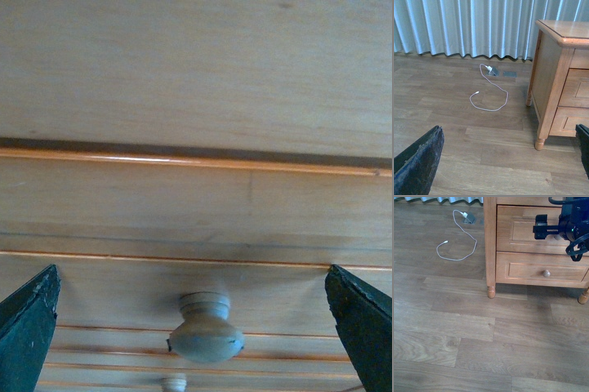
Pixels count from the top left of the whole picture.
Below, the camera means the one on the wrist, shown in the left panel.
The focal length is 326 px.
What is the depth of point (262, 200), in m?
0.078
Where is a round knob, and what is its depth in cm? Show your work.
Location: (205, 331)
Edges: (206, 292), (206, 362)
Size in pixels = 362 - 292 = 70 px
Actual size ≈ 2.4 cm
Depth = focal length * actual size / size in pixels = 326 * 2.4 / 70 = 11.2 cm
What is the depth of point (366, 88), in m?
0.058
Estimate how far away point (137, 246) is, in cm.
9.4
